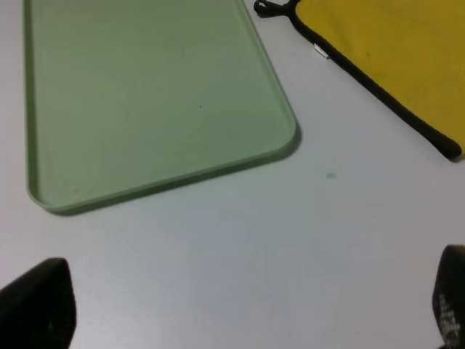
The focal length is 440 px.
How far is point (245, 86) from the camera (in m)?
0.483
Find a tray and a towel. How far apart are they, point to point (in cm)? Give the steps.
Tray: pixel (145, 94), depth ≈ 48.3 cm
Towel: pixel (392, 51), depth ≈ 48.6 cm
Offset across the image ≈ 27.4 cm
Depth offset = 48.6 - 48.3 = 0.3 cm
Distance = sqrt(offset across the image^2 + depth offset^2) = sqrt(27.4^2 + 0.3^2) = 27.4 cm
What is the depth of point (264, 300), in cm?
36.4
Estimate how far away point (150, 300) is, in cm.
36.8
